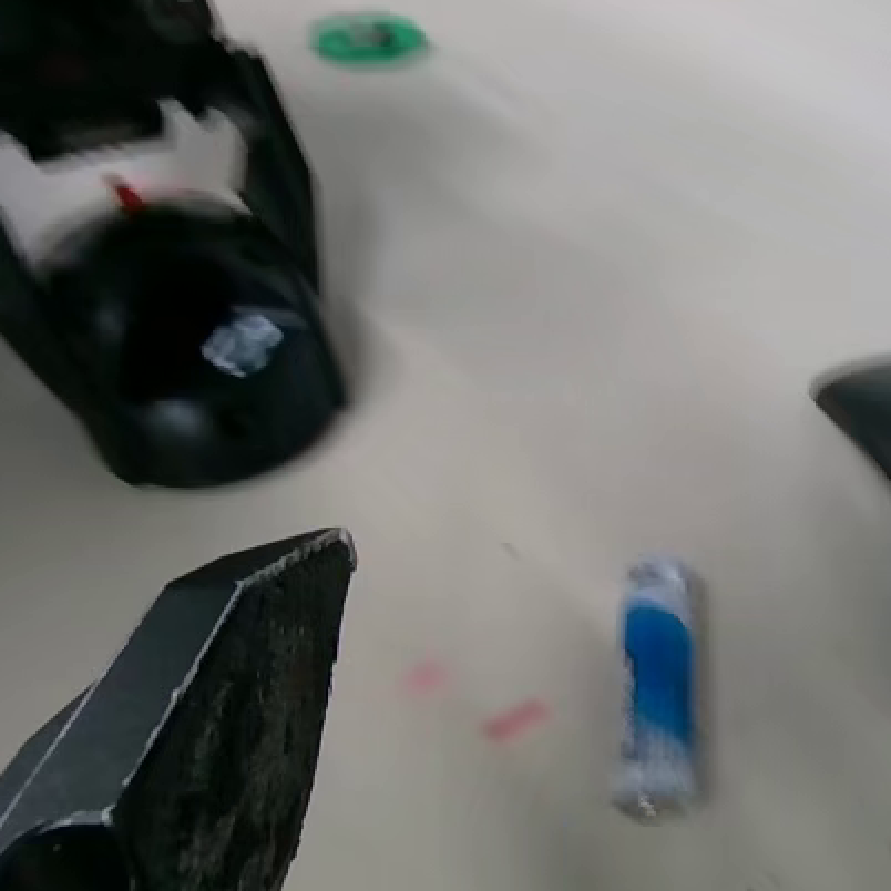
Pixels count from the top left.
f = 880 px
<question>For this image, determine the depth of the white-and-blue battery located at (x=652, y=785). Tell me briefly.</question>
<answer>Its depth is about 13.9 cm.</answer>
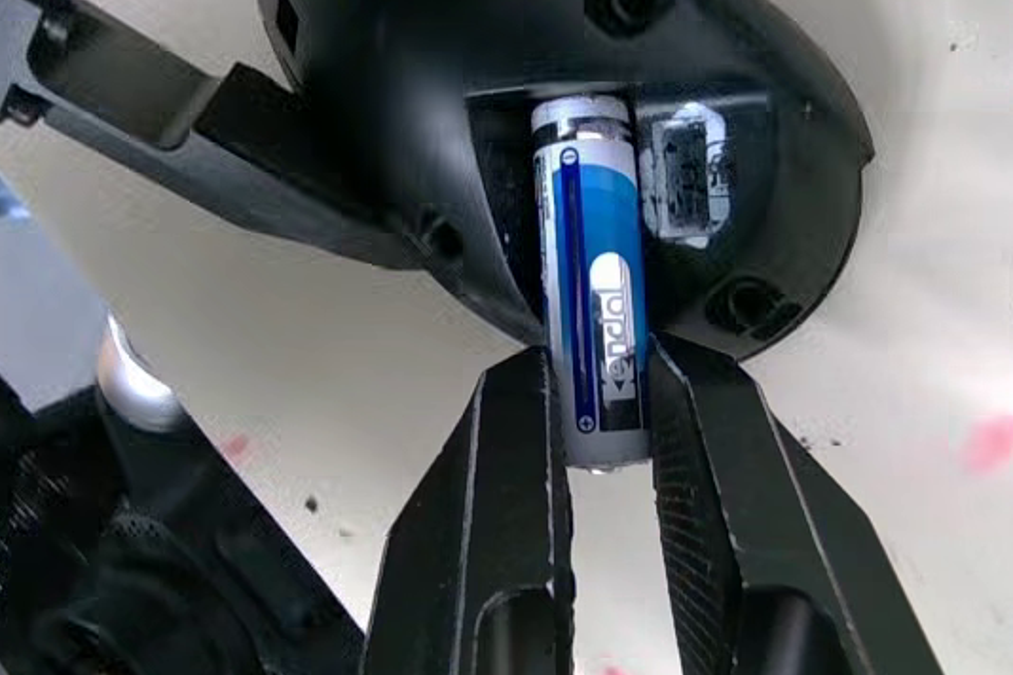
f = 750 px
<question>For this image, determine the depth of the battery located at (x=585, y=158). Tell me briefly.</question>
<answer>Its depth is about 9.7 cm.</answer>
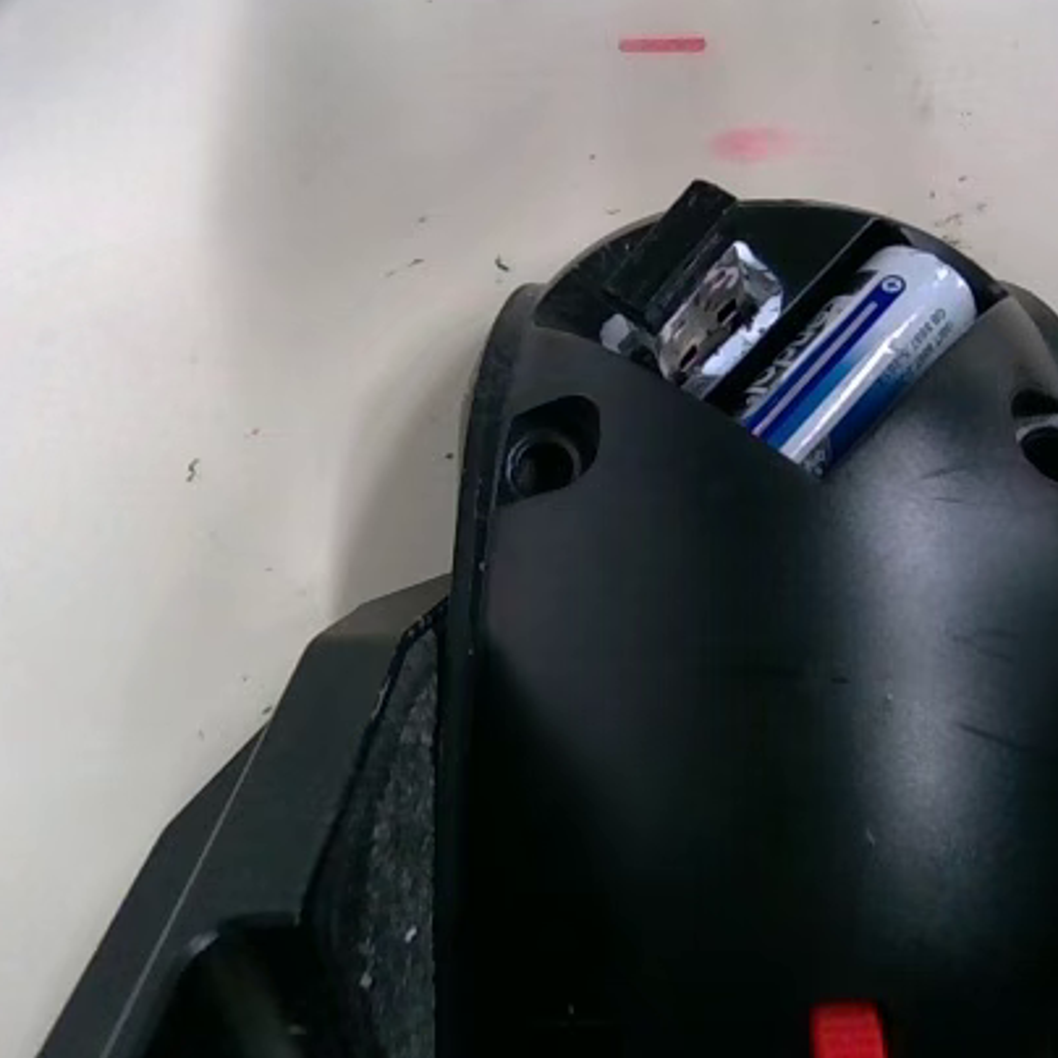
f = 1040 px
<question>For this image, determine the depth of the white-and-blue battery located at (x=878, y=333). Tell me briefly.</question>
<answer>Its depth is about 9.2 cm.</answer>
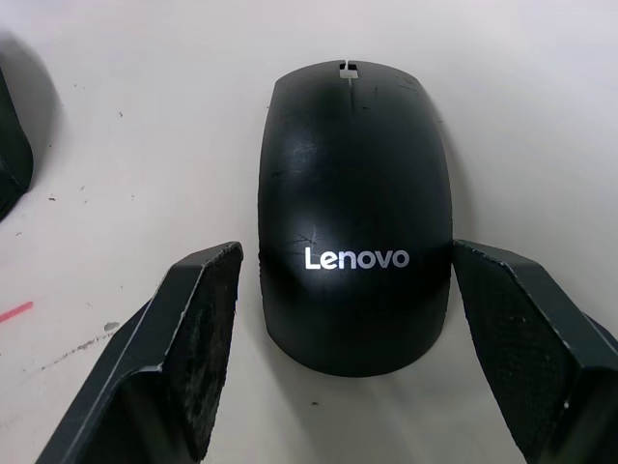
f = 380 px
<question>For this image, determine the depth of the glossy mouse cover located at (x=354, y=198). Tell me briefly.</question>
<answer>Its depth is about 9.7 cm.</answer>
